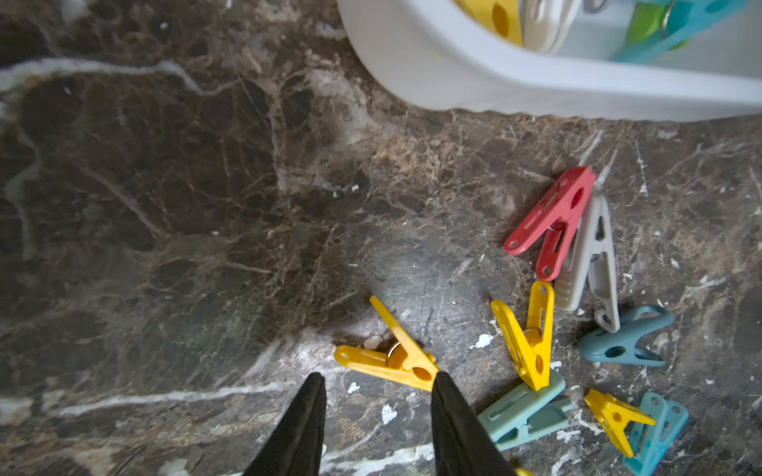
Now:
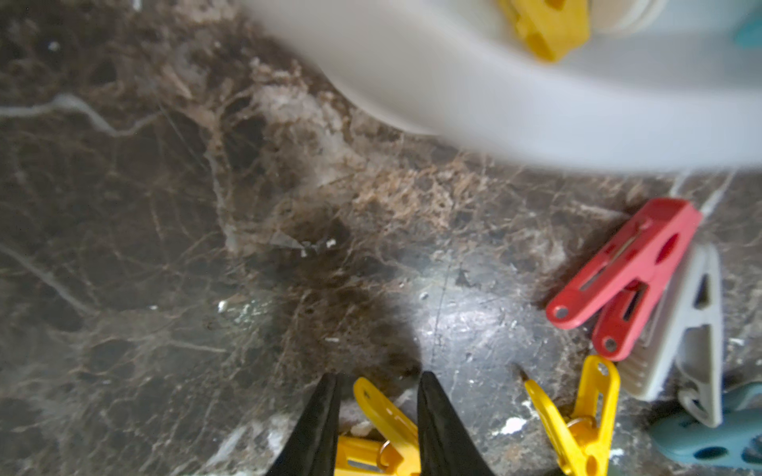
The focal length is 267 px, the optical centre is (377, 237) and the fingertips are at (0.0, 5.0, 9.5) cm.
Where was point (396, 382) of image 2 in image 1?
[399, 302]
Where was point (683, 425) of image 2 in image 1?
[598, 335]
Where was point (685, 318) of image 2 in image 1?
[591, 247]
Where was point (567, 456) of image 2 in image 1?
[522, 356]
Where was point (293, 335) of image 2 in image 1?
[323, 260]
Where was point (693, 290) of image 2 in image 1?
[594, 226]
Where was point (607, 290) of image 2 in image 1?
[541, 225]
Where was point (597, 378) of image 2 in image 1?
[539, 297]
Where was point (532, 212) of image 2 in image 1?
[492, 173]
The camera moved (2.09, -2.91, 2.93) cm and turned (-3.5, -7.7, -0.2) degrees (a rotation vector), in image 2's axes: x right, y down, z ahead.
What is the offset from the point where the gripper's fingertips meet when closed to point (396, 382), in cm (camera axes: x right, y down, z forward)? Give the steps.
Match in image 1: (399, 302)
Lens distortion: small
Corrected for the turn = (399, 302) rotated by (3.5, 7.7, 0.2) degrees = (435, 286)
Parallax in y = 286 - 382 = -96 px
Pixels from centre = 286 - 237 = 49 px
Depth = (focal length * move down - pixels from centre * move ahead) / parallax = (267 * (-2.91) - 49 * 2.93) / (-96) = (-776.97 - 143.57) / (-96) = -920.54 / (-96) = 9.6 cm
Right of the camera ~ 0.7 cm
Down from the camera ~ 4.9 cm
Offset = (right, down, depth) - fingertips = (0.7, 4.9, 9.6) - (0.0, 5.0, 9.5) = (0.7, -0.1, 0.1) cm
Would closing now pinch that exact spot? yes
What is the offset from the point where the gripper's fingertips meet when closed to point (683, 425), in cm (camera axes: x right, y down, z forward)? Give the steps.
Match in image 1: (598, 335)
Lens distortion: small
Corrected for the turn = (598, 335) rotated by (3.5, 7.7, 0.2) degrees = (660, 329)
Parallax in y = 329 - 425 = -96 px
Pixels from centre = 329 - 237 = 92 px
Depth = (focal length * move down - pixels from centre * move ahead) / parallax = (267 * (-2.91) - 92 * 2.93) / (-96) = (-776.97 - 269.56) / (-96) = -1046.53 / (-96) = 10.9 cm
Right of the camera ~ 12.6 cm
Down from the camera ~ 7.2 cm
Offset = (right, down, depth) - fingertips = (12.6, 7.2, 10.9) - (0.0, 5.0, 9.5) = (12.6, 2.2, 1.4) cm
Would closing now pinch that exact spot? no
